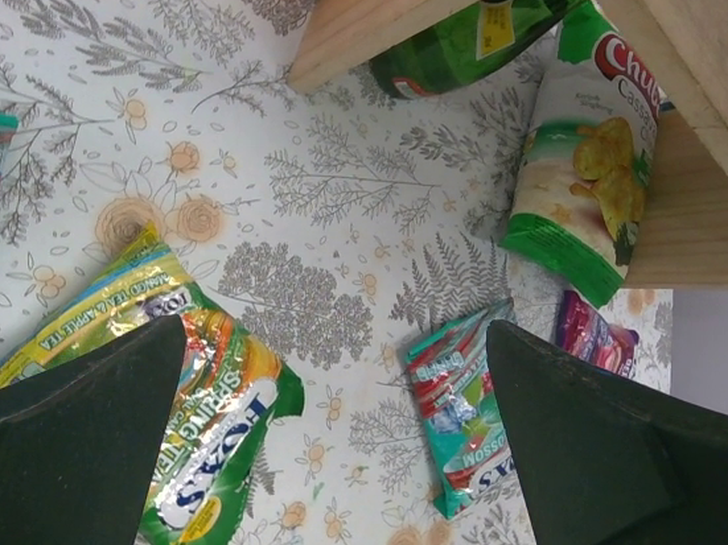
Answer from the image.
Camera-to-surface at <662, 239> range?

516 mm

Need to know how much deeper the surface at <423, 448> is than the surface at <136, 108>.

141 mm

Camera-to-surface at <272, 16> range?

350 mm

Estimate depth: the surface at <539, 302>.

539 mm

What depth does the camera see the surface at <254, 413> at?

312 mm

What is the distance between the camera and the surface at <280, 54>?

355 mm

Distance, the surface at <272, 16> to the surface at <423, 448>?

352 mm

How far does the surface at <254, 413> sit from the surface at <136, 108>?

194 mm

